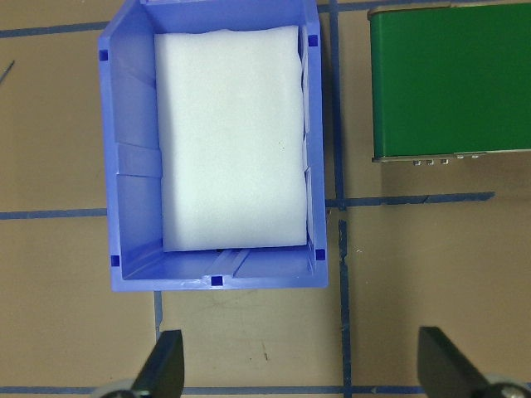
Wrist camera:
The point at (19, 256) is 0.000 m above the work surface.
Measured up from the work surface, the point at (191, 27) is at 0.033 m.
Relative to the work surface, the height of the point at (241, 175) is 0.031 m.
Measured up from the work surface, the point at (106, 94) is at 0.136 m.
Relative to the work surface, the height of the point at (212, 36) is 0.029 m.
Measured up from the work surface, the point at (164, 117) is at 0.032 m.
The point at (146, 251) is 0.084 m above the work surface.
